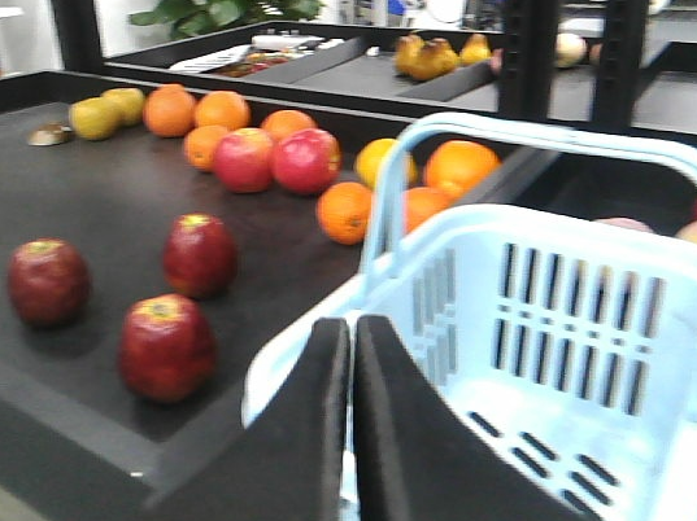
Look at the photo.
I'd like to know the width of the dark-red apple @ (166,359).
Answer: 2.9 inches
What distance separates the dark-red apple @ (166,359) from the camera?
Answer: 19.2 inches
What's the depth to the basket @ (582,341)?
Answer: 18.5 inches
